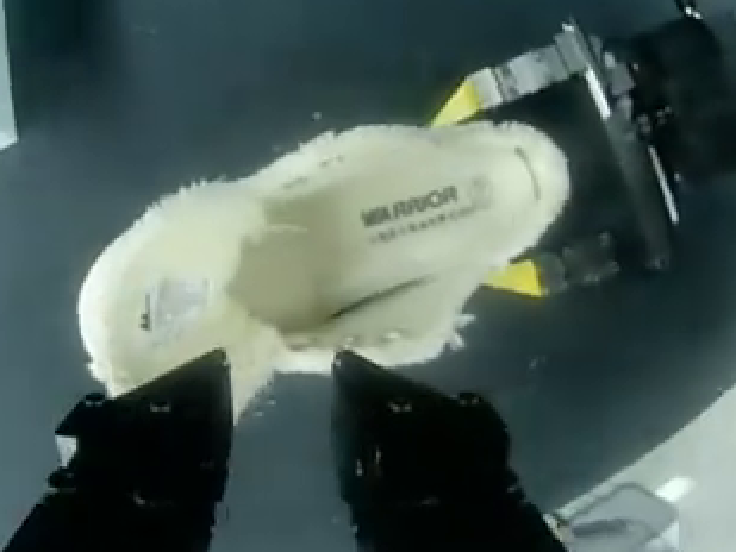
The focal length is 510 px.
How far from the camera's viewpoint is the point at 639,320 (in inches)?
11.82

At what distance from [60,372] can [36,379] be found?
0.020 m

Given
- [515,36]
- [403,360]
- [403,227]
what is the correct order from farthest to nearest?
[515,36]
[403,227]
[403,360]

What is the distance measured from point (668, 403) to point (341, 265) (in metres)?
0.255

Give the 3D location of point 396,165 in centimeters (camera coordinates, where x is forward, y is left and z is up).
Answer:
(24.8, -1.5, 5.5)

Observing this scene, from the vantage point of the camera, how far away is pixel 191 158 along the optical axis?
0.900 feet

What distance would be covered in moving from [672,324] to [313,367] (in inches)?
10.17

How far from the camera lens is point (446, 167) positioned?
257 millimetres

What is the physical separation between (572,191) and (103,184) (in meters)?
0.287

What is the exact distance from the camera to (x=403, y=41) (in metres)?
0.283

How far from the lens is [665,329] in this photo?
0.993 ft

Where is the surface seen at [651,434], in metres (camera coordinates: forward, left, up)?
(0.304, -0.202, -0.119)

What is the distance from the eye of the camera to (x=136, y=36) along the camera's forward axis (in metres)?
0.269

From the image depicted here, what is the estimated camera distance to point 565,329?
0.968 feet

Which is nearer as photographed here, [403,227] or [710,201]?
[403,227]

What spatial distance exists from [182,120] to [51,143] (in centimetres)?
9.2

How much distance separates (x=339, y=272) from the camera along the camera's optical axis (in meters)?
0.257

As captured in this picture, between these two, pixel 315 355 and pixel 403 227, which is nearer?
pixel 315 355

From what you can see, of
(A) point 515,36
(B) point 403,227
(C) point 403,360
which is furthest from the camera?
(A) point 515,36

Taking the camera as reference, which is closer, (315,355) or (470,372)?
(315,355)

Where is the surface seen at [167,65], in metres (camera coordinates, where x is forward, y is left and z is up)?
(0.272, 0.121, 0.128)

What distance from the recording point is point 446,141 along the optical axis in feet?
0.796

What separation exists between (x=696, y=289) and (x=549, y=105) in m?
0.170
